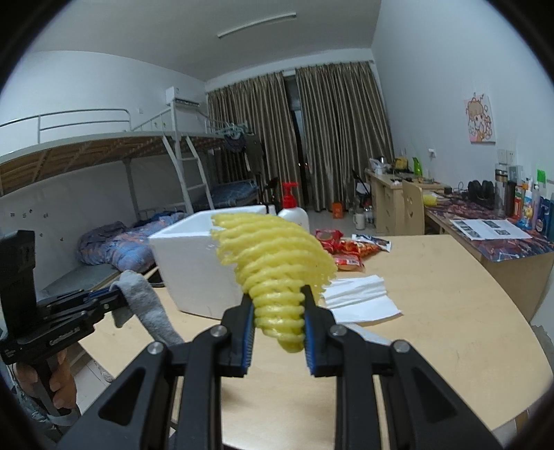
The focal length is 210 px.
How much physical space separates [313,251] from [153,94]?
3.602m

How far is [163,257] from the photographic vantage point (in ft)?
1.058

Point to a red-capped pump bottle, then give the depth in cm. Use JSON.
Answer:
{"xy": [294, 213], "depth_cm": 42.1}

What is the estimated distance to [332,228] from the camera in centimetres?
281.8

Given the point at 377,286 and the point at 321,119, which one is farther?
the point at 321,119

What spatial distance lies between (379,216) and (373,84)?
236.7cm

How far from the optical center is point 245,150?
125.47 inches

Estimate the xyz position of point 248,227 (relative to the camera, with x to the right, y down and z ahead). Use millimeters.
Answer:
(-16, -4, 115)

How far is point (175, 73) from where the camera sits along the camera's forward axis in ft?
8.532

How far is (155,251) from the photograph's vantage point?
32.4 centimetres

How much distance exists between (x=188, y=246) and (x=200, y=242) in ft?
0.088

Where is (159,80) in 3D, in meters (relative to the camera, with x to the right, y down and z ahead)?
(-1.892, -2.500, 2.316)

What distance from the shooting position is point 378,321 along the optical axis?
0.281 metres

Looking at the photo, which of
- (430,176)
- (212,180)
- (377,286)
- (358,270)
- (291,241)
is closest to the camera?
(291,241)

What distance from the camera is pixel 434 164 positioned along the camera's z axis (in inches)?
59.76

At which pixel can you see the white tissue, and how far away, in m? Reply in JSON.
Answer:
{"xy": [360, 298], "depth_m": 0.330}

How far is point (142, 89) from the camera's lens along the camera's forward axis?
207.1cm

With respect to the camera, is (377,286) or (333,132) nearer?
(377,286)

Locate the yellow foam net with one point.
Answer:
(274, 267)

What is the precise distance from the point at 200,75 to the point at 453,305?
4669 millimetres
